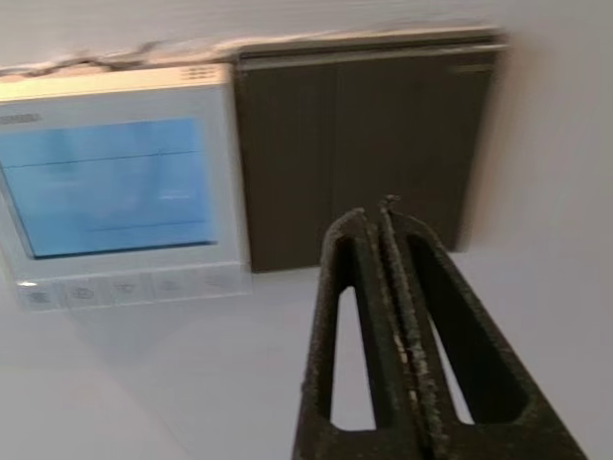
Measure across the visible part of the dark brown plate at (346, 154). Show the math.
Actual span ~ 8.9 cm
Edges: (242, 164), (476, 143)
Span in the image = sqrt((476 - 242)**2 + (164 - 143)**2) = 235 px
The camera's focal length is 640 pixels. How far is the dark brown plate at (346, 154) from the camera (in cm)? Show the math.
Distance from the camera = focal length * actual span / span in the image = 640 * 8.9 / 235 = 24.2 cm
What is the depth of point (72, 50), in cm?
21.1
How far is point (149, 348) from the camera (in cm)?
28.6
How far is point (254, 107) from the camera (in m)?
0.222
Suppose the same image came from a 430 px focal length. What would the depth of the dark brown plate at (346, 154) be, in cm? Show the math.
Distance from the camera = focal length * actual span / span in the image = 430 * 8.9 / 235 = 16.3 cm
